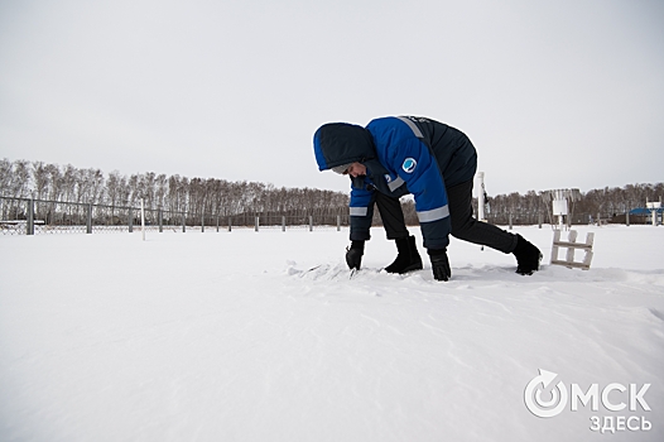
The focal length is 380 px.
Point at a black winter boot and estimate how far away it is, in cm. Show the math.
Pixel: (405, 256)
Edges: (399, 273), (413, 236)
Size in the image = sqrt((413 - 399)^2 + (273 - 236)^2) = 40 px
Physical size ≈ 23.8 cm
Depth = focal length * physical size / size in the image = 380 * 23.8 / 40 = 226.1 cm
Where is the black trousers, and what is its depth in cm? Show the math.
Pixel: (456, 217)
Edges: (376, 205), (515, 235)
Size in the image = sqrt((515 - 376)^2 + (235 - 205)^2) = 142 px
Physical size ≈ 79.8 cm
Depth = focal length * physical size / size in the image = 380 * 79.8 / 142 = 213.5 cm
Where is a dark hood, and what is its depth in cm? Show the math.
Pixel: (342, 144)
Edges: (313, 147), (373, 142)
Size in the image = sqrt((373 - 313)^2 + (147 - 142)^2) = 60 px
Physical size ≈ 29.2 cm
Depth = focal length * physical size / size in the image = 380 * 29.2 / 60 = 184.9 cm
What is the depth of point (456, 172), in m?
2.11
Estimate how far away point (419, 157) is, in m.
1.81
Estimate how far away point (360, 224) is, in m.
2.28
